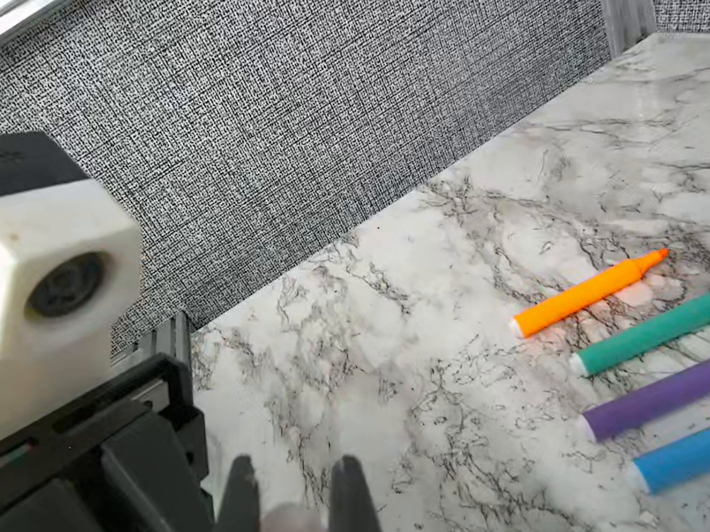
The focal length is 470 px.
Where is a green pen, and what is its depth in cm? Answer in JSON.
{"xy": [704, 310], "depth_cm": 29.5}
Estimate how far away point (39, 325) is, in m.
0.10
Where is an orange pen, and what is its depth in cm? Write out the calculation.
Location: (577, 298)
Edges: (519, 327), (669, 251)
Size in pixels = sqrt((669 - 519)**2 + (327 - 251)**2) = 168 px
True size ~ 12.0 cm
Distance = focal length * true size / size in pixels = 470 * 12.0 / 168 = 33.6 cm
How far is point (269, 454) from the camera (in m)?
0.39
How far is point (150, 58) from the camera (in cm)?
54.5
